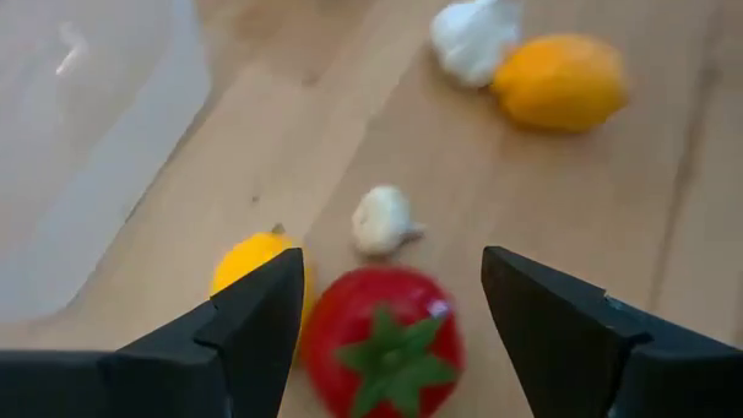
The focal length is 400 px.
(1) Which is nearer to the fingertips of the gripper, the garlic bulb or the tomato?
Solution: the tomato
